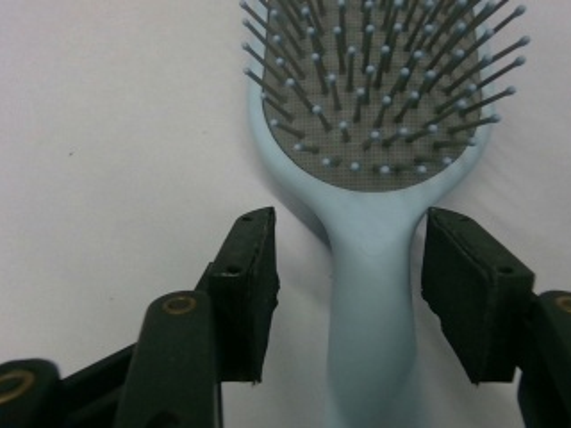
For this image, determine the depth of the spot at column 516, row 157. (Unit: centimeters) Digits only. 11.8
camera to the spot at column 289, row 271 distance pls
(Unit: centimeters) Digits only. 12.2
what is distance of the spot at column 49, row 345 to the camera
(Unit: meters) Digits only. 0.127
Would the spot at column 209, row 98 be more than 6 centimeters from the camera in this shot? Yep.
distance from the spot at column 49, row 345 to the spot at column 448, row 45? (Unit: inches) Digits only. 5.7
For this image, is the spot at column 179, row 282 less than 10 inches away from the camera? Yep.
